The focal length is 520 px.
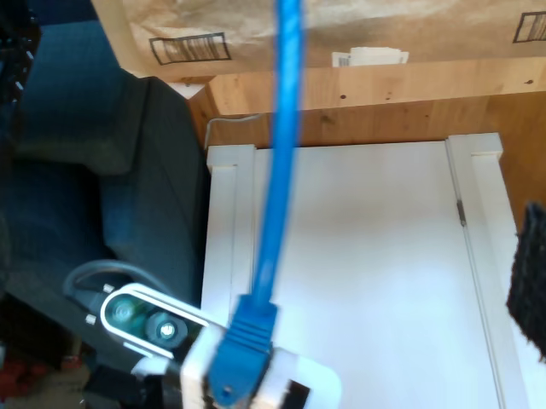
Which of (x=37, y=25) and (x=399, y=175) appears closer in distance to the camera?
(x=37, y=25)

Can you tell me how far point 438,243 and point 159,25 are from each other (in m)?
1.579

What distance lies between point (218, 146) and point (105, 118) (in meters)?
1.045

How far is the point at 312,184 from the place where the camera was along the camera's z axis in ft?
6.713

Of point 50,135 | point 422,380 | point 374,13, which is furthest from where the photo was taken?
point 422,380

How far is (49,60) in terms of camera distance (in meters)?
1.178

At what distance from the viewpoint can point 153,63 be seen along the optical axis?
54.8cm

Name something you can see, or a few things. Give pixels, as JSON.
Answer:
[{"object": "cable", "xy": [285, 127]}, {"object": "held plug", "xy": [243, 349]}]

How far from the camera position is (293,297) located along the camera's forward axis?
181.1 centimetres

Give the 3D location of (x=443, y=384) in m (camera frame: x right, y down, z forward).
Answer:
(0.510, 0.567, 1.631)

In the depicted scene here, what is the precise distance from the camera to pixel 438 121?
204.0 cm

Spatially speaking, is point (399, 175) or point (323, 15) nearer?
point (323, 15)

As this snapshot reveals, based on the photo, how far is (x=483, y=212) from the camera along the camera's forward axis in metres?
1.942

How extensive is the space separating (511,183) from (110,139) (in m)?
1.868

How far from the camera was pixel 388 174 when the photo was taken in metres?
2.056

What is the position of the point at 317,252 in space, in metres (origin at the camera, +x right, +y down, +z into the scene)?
(0.140, 0.182, 1.893)

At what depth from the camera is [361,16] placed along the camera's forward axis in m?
0.487

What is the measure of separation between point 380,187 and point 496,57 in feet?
4.961
